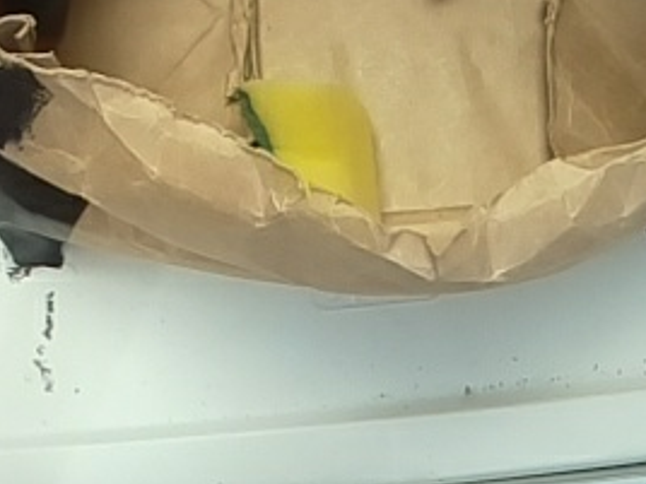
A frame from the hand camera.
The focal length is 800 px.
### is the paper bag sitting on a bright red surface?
No, the surface is white.

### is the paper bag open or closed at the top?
The bag is open, so you can see inside it.

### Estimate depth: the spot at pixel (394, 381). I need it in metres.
Approx. 0.280 m

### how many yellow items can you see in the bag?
There is one yellow item in view.

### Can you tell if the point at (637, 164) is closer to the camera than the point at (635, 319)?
Yes

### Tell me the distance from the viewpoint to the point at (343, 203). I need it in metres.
Approx. 0.162 m

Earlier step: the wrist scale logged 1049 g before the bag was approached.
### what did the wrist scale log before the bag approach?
The wrist scale logged 1049 g.

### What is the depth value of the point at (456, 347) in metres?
Approx. 0.282 m

